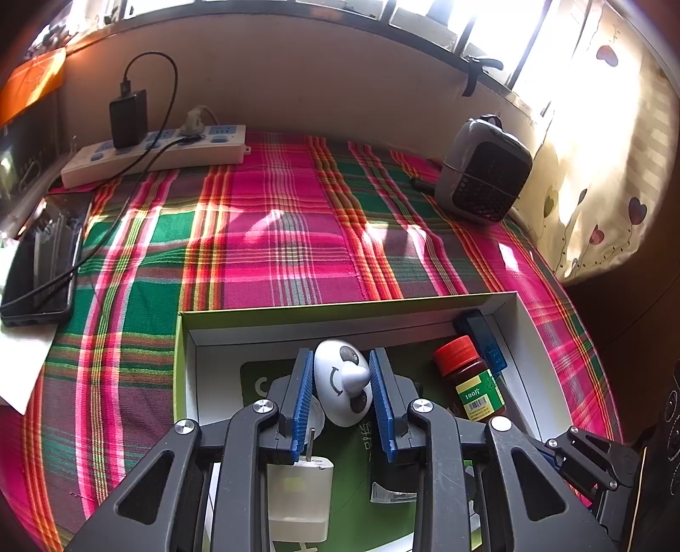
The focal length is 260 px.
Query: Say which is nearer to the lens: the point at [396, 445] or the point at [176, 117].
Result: the point at [396, 445]
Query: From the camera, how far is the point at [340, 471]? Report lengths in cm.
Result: approx. 11.1 cm
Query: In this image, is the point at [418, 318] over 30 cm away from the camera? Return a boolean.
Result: false
